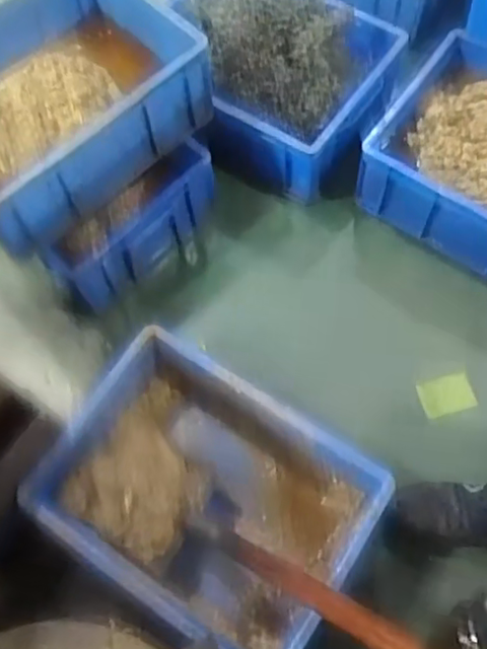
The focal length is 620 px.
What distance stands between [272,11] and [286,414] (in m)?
0.729

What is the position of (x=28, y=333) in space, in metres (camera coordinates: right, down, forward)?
(-0.429, 0.017, 1.237)

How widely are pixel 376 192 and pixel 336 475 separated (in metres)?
0.536

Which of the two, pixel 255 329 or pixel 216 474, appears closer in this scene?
pixel 216 474

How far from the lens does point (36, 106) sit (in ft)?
3.434

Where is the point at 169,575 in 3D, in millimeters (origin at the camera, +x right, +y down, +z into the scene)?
(-120, 408, 1003)

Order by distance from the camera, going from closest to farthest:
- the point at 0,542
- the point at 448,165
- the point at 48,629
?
the point at 48,629, the point at 0,542, the point at 448,165

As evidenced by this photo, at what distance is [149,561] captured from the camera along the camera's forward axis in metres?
0.996

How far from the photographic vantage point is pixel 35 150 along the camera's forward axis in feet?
3.337

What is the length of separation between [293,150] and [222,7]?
0.994 feet

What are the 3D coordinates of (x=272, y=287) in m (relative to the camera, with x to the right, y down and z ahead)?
(0.056, -0.072, 1.228)

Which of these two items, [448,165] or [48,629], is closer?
[48,629]

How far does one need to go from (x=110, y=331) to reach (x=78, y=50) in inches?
20.42

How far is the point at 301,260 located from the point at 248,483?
1.465 feet

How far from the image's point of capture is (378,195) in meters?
1.195

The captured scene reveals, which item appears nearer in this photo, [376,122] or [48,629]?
[48,629]

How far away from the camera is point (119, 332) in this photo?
1.194 metres

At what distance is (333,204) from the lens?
1283 millimetres

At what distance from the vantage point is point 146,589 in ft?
2.959

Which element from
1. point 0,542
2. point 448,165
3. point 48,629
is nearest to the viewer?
point 48,629

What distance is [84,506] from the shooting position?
994mm

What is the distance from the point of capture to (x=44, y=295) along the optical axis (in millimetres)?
1271

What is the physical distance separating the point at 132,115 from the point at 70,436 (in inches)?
20.69
